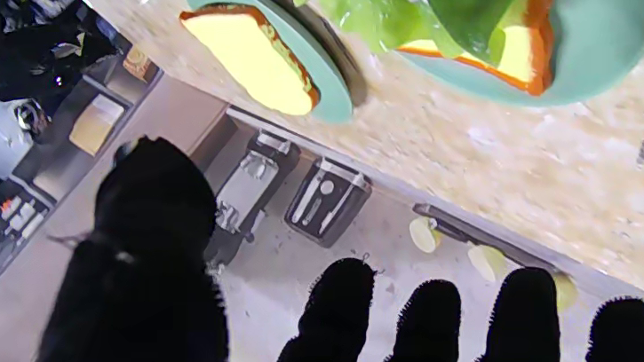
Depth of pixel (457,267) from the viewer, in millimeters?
Estimated at 555 millimeters.

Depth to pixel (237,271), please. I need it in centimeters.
68.6 centimeters, roughly.

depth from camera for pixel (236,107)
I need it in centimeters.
About 83.4 centimeters from the camera.

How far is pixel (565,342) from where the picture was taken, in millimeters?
Depth: 471 millimeters.

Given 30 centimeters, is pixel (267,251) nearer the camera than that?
no

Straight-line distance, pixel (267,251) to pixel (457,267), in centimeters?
About 26.7 centimeters apart.

